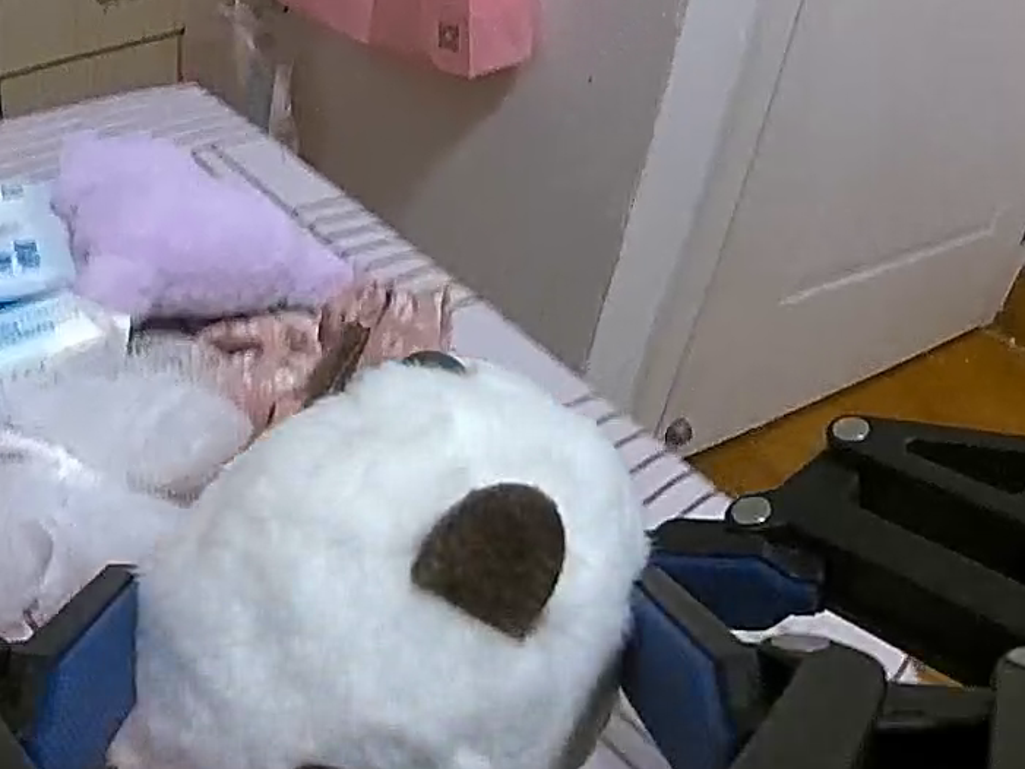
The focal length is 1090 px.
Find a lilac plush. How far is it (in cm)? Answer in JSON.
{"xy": [171, 240], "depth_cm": 33.3}
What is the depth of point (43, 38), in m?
1.197
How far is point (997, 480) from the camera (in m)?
0.170
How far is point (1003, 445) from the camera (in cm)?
17.1
